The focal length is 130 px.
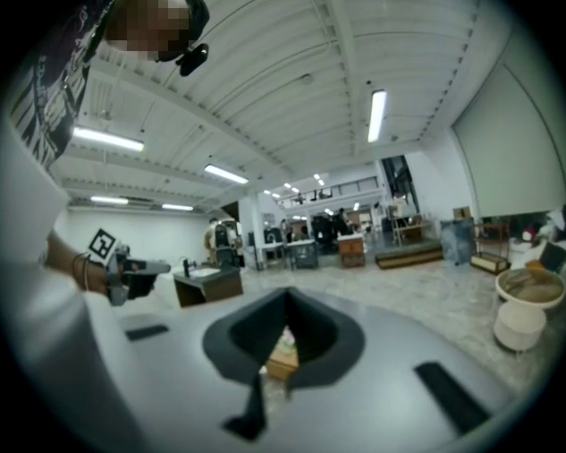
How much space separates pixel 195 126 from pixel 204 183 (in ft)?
6.533

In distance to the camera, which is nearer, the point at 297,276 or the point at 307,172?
the point at 297,276

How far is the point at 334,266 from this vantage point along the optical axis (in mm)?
3451

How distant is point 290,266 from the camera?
426.3 centimetres

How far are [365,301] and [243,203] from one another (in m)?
4.932

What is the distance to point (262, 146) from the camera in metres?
2.519

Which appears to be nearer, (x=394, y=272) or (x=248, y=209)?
(x=394, y=272)

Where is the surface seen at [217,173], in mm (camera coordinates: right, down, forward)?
(-1436, -1157, 2657)

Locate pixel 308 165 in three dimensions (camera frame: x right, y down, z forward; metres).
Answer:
(0.738, -1.762, 3.587)

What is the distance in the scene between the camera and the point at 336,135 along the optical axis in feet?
7.669

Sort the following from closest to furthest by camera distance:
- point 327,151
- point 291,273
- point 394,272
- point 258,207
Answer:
point 394,272, point 327,151, point 291,273, point 258,207

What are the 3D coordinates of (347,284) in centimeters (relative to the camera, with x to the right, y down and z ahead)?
(117.4, 106.9, 220.7)

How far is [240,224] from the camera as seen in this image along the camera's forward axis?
16.828 ft

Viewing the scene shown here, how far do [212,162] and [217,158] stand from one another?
0.781ft

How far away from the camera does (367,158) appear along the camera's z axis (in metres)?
2.925

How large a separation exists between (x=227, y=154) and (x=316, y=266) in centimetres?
362.4

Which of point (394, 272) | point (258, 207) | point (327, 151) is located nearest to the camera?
point (394, 272)

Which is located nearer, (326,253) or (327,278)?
(327,278)

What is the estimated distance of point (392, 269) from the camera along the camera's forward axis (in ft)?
7.371

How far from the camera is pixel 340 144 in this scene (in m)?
2.655

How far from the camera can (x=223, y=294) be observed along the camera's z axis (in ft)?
3.997

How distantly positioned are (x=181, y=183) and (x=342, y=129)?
4.395 m

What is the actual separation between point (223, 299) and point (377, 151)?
4.384 meters
